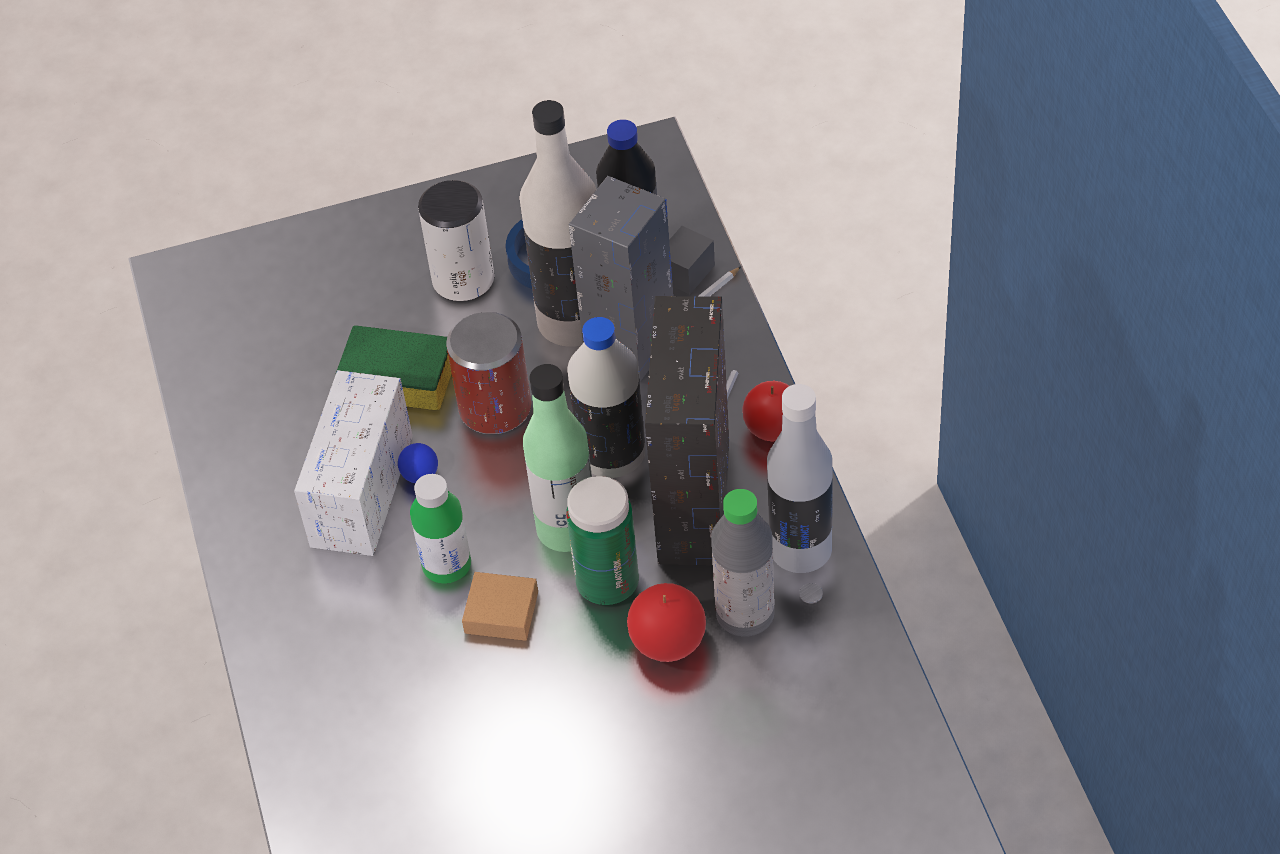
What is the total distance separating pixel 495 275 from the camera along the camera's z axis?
8.634ft

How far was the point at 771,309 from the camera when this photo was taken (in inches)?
145.57

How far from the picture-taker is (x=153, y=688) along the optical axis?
334.9 centimetres

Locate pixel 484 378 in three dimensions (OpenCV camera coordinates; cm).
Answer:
(-15.1, -4.7, 242.5)

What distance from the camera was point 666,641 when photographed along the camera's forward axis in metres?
2.276

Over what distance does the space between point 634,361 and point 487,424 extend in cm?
19.4

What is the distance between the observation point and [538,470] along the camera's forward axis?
2.311 m

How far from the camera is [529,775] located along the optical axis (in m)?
2.255

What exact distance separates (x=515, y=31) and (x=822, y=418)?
0.954 m

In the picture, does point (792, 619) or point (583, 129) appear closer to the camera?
point (792, 619)

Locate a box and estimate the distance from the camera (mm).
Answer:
(353, 463), 2369 mm

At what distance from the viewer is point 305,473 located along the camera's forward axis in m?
2.365

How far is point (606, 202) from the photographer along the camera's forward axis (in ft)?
7.901

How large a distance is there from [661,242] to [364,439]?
0.348 meters

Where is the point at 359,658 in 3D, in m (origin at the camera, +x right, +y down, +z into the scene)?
(-0.264, 0.218, 2.344)

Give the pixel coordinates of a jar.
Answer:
(602,540)

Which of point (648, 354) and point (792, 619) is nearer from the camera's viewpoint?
point (792, 619)

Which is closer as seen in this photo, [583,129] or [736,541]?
[736,541]

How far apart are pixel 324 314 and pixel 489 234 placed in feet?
0.654
